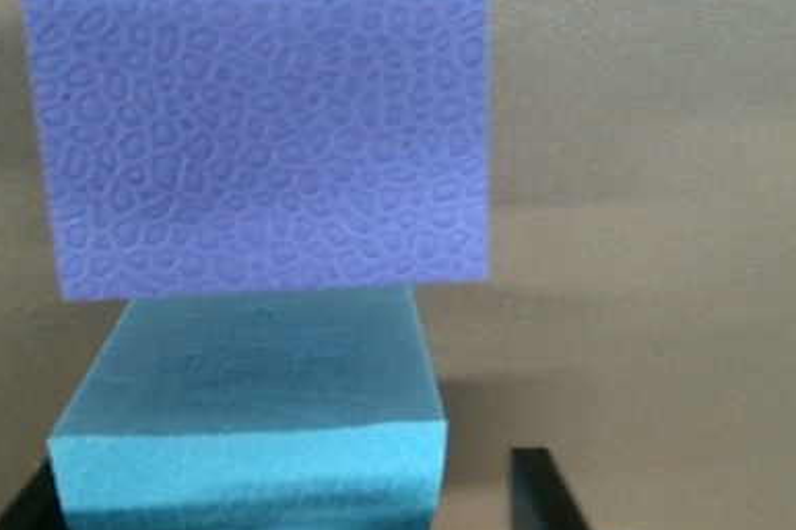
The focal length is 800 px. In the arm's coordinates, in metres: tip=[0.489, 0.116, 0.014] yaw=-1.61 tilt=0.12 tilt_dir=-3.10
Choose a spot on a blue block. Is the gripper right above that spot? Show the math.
Blue block: pixel (248, 512)
Where the gripper would land: (303, 485)
Offset right in the picture ≈ -0.005 m
Offset up in the picture ≈ 0.025 m, ignoring height (the point only appears below the landing spot because of the viewpoint)
Picture right, in the arm's axes = (cos(yaw), sin(yaw)) = (cos(-1.61), sin(-1.61)) = (-0.039, -0.999)
Picture up, in the arm's axes = (-sin(yaw), cos(yaw)) = (0.999, -0.039)
Move = offset right · picture right + offset up · picture up = -0.005 · (-0.039, -0.999) + 0.025 · (0.999, -0.039) = (0.025, 0.004) m
Goal = tip + move = (0.489, 0.116) + (0.025, 0.004) = (0.514, 0.120) m
Distance to move = √(0.025² + 0.004²) = 0.025 m
Lined up (within 0.02 m)? 0.025 ≥ 0.02, so no
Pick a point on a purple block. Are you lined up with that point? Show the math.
Purple block: pixel (252, 60)
Where the gripper would land: (303, 485)
Offset right in the picture ≈ -0.001 m
Offset up in the picture ≈ 0.090 m
Picture right, in the arm's axes = (cos(yaw), sin(yaw)) = (cos(-1.61), sin(-1.61)) = (-0.039, -0.999)
Picture up, in the arm's axes = (-sin(yaw), cos(yaw)) = (0.999, -0.039)
Move = offset right · picture right + offset up · picture up = -0.001 · (-0.039, -0.999) + 0.090 · (0.999, -0.039) = (0.090, -0.003) m
Goal = tip + move = (0.489, 0.116) + (0.090, -0.003) = (0.579, 0.113) m
Distance to move = √(0.090² + (-0.003)²) = 0.090 m
Lined up (within 0.02 m)? 0.090 ≥ 0.02, so no
